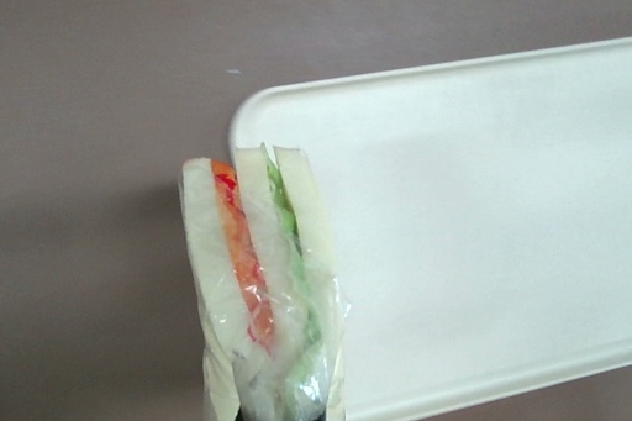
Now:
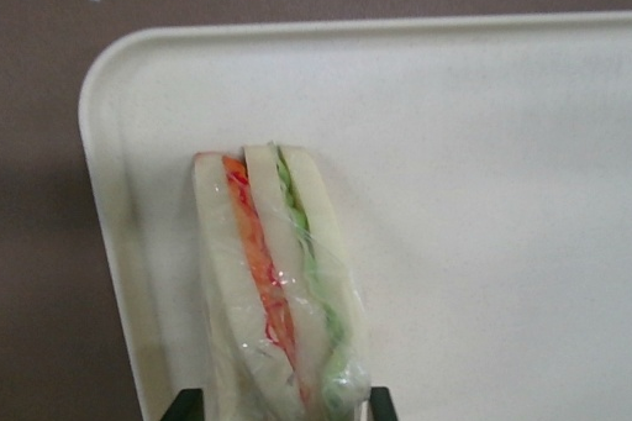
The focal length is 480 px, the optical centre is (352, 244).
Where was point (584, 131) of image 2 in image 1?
[534, 123]
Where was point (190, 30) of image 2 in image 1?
[290, 86]
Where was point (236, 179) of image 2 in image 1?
moved
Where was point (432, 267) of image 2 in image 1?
[444, 219]
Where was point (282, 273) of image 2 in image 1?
moved
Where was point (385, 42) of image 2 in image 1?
[404, 81]
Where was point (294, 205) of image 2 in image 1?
moved
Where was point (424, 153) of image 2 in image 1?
[433, 147]
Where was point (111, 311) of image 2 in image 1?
hidden
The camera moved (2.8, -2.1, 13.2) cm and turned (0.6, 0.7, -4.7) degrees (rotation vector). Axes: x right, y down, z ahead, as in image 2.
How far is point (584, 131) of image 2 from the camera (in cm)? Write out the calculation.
Match in image 1: (534, 123)
Lens distortion: small
With the camera's turn undone = (534, 123) rotated by (-0.6, -0.7, 4.7) degrees = (536, 144)
Parallax in x = 536 − 584 = -48 px
Pixels from centre = 536 − 352 = 184 px
Depth = (focal length × move right − pixels from centre × move ahead) / parallax = (480 × 2.8 − 184 × 13.2) / (-48) = (1344 − 2428.8) / (-48) = -1084.8 / (-48) = 22.6 cm
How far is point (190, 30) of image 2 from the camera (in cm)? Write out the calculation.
Match in image 1: (290, 86)
Lens distortion: small
With the camera's turn undone = (290, 86) rotated by (-0.6, -0.7, 4.7) degrees = (297, 87)
Parallax in x = 297 − 190 = 107 px
Pixels from centre = 297 − 352 = -55 px
Depth = (focal length × move right − pixels from centre × move ahead) / parallax = (480 × 2.8 − (-55) × 13.2) / 107 = (1344 − (-726)) / 107 = 2070 / 107 = 19.3 cm
